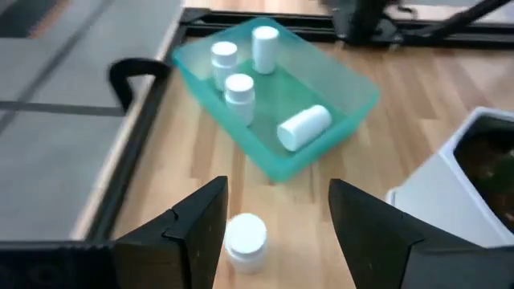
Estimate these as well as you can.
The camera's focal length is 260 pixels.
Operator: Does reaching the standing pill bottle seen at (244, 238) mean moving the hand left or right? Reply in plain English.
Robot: In this image, the standing pill bottle seen at (244, 238) sits on the gripper's left.
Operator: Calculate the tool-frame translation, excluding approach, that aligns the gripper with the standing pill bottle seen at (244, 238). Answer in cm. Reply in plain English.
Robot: Aligning the claw with the standing pill bottle seen at (244, 238) in the tool frame takes 2.3 centimeters left and 9.7 centimeters down.
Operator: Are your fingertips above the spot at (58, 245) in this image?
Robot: Yes.
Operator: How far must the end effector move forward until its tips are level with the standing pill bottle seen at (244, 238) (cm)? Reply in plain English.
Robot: The approach depth from the fingertips to the standing pill bottle seen at (244, 238) is about 8.9 centimeters.
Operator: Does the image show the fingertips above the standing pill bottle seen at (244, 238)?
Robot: Yes.
